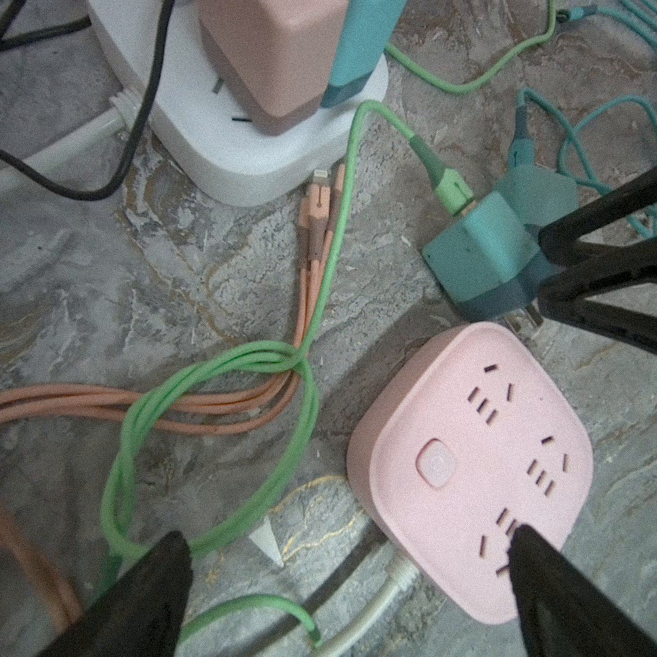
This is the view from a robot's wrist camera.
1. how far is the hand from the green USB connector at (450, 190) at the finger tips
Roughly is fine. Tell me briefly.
Estimated at 14 cm.
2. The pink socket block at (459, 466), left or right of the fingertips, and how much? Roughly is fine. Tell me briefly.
About 5 cm right.
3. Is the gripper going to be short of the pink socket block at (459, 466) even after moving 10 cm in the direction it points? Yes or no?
no
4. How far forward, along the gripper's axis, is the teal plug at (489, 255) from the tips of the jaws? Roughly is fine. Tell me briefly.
9 cm in the pointing direction.
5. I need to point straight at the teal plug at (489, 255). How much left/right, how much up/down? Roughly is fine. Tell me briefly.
You'd go 6 cm right and 5 cm up.
